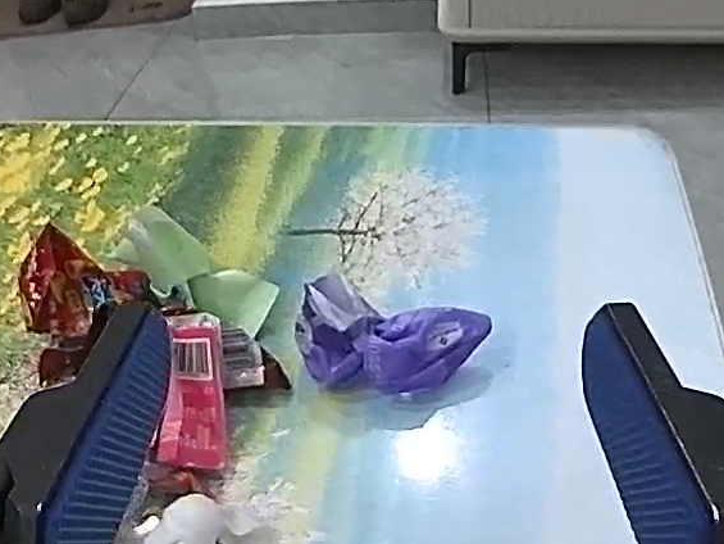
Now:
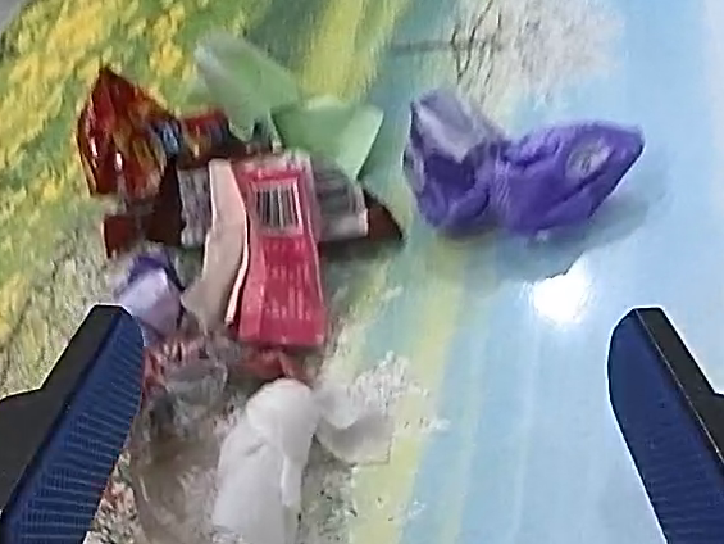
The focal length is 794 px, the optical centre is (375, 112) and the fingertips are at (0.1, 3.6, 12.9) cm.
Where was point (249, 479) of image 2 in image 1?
out of view
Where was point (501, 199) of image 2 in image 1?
[373, 365]
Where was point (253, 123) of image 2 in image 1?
[170, 286]
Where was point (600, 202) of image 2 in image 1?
[453, 371]
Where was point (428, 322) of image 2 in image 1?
[310, 458]
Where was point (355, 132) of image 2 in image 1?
[255, 301]
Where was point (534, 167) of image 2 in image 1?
[401, 341]
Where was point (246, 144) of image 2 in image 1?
[163, 303]
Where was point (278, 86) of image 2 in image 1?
[194, 257]
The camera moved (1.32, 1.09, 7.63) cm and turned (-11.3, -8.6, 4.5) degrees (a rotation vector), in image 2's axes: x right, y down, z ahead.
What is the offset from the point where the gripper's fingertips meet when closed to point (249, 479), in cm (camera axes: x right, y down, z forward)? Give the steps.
Match in image 1: out of view, so can't triangulate
Depth ≈ 22.4 cm
Right of the camera ≈ -3.9 cm
Down from the camera ≈ 11.3 cm
Offset = (right, down, depth) - fingertips = (-3.9, 11.3, 22.4) - (0.1, 3.6, 12.9) = (-4.0, 7.7, 9.5) cm
If I closed now, would that point be between the fingertips? no
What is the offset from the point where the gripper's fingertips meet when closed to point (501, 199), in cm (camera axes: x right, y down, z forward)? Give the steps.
Match in image 1: (373, 365)
Lens distortion: small
Without the rotation = (373, 365) rotated by (11.3, 8.6, -4.5) degrees = (504, 197)
Parallax in x = 504 - 501 = 3 px, too small to triangulate
Depth ≈ 29.6 cm
Right of the camera = (x - centre x) * depth / focal length = (501 - 375) * 29.6 / 794 = 4.7 cm
Down from the camera = (y - centre y) * depth / focal length = (199 - 112) * 29.6 / 794 = 3.2 cm
Offset = (right, down, depth) - fingertips = (4.7, 3.2, 29.6) - (0.1, 3.6, 12.9) = (4.6, -0.4, 16.7) cm
If I closed now, would that point be between the fingertips? no
